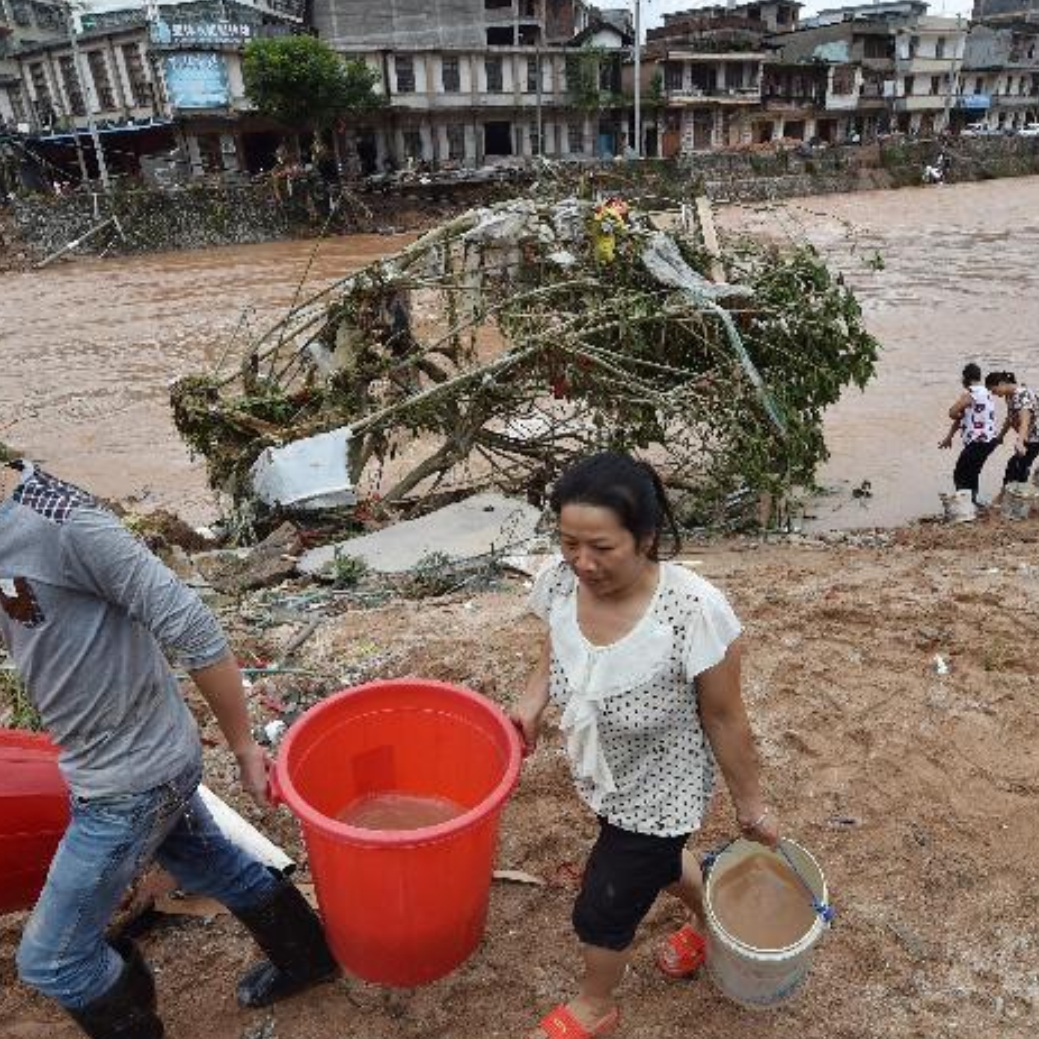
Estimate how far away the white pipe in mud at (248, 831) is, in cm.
277.9
